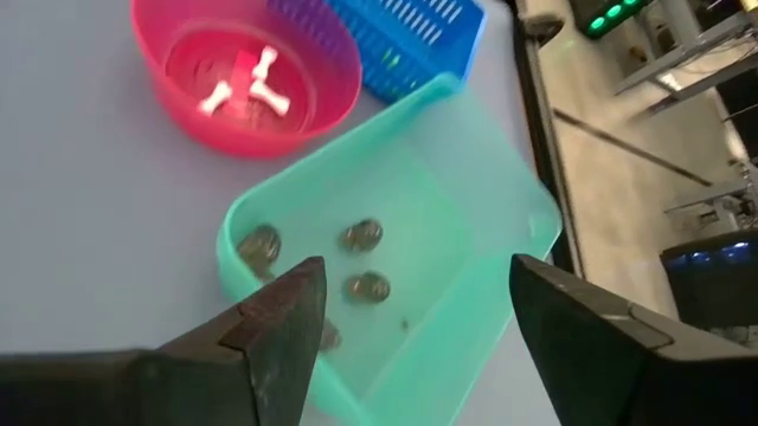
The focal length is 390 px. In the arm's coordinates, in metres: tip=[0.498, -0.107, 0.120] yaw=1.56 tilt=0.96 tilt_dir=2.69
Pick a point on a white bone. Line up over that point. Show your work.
White bone: pixel (262, 92)
Spot straight below the gripper: (280, 334)
Gap right in the image ≈ -0.033 m
Gap up in the image ≈ 0.136 m
Image right, in the arm's axes = (cos(yaw), sin(yaw)) = (cos(1.56), sin(1.56)) = (0.011, 1.000)
Image up, in the arm's axes = (-sin(yaw), cos(yaw)) = (-1.000, 0.011)
Move = gap right × image right + gap up × image up = -0.033 × (0.011, 1.000) + 0.136 × (-1.000, 0.011) = (-0.136, -0.032) m
Goal = tip + move = (0.498, -0.107) + (-0.136, -0.032) = (0.362, -0.139) m
Length of the move = √((-0.136)² + (-0.032)²) = 0.140 m
Lined up to begin with (within 0.02 m)? 0.140 ≥ 0.02, so no
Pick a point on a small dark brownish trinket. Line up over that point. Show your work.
Small dark brownish trinket: pixel (361, 236)
Spot straight below the gripper: (280, 334)
Gap right in the image ≈ 0.036 m
Gap up in the image ≈ 0.056 m
Image right, in the arm's axes = (cos(yaw), sin(yaw)) = (cos(1.56), sin(1.56)) = (0.011, 1.000)
Image up, in the arm's axes = (-sin(yaw), cos(yaw)) = (-1.000, 0.011)
Move = gap right × image right + gap up × image up = 0.036 × (0.011, 1.000) + 0.056 × (-1.000, 0.011) = (-0.056, 0.037) m
Goal = tip + move = (0.498, -0.107) + (-0.056, 0.037) = (0.442, -0.070) m
Length of the move = √((-0.056)² + 0.037²) = 0.067 m
Lined up to begin with (within 0.02 m)? 0.067 ≥ 0.02, so no
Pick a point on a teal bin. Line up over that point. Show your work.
Teal bin: pixel (424, 170)
Spot straight below the gripper: (280, 334)
Gap right in the image ≈ 0.095 m
Gap up in the image ≈ 0.127 m
Image right, in the arm's axes = (cos(yaw), sin(yaw)) = (cos(1.56), sin(1.56)) = (0.011, 1.000)
Image up, in the arm's axes = (-sin(yaw), cos(yaw)) = (-1.000, 0.011)
Move = gap right × image right + gap up × image up = 0.095 × (0.011, 1.000) + 0.127 × (-1.000, 0.011) = (-0.126, 0.096) m
Goal = tip + move = (0.498, -0.107) + (-0.126, 0.096) = (0.372, -0.011) m
Length of the move = √((-0.126)² + 0.096²) = 0.158 m
Lined up to begin with (within 0.02 m)? 0.158 ≥ 0.02, so no
